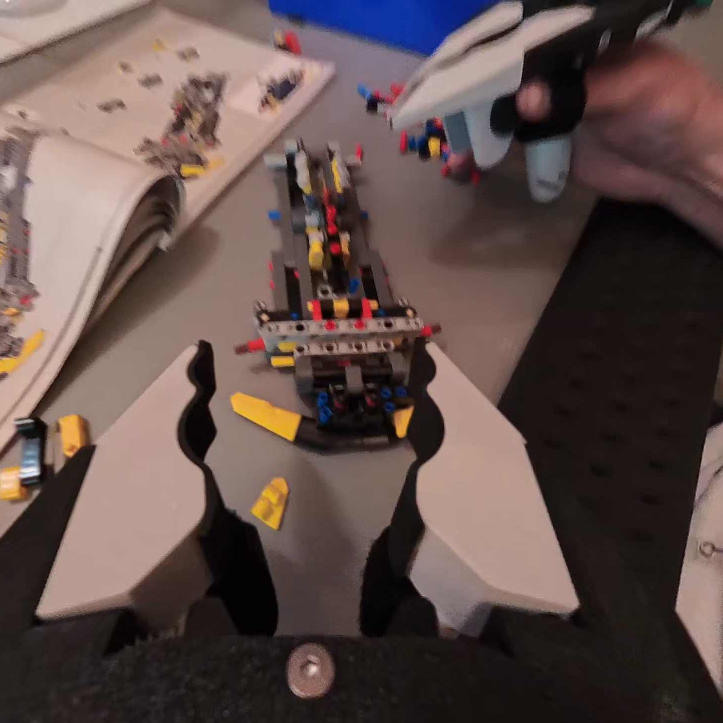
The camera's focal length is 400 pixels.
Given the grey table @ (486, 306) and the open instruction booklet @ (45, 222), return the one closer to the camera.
The open instruction booklet

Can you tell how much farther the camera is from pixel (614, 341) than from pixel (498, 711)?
21.0 cm

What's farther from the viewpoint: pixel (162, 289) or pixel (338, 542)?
Pixel (162, 289)

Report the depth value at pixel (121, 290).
23.5 cm

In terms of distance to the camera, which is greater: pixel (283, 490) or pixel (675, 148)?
Pixel (675, 148)

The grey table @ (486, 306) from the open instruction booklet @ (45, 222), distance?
26.7 cm

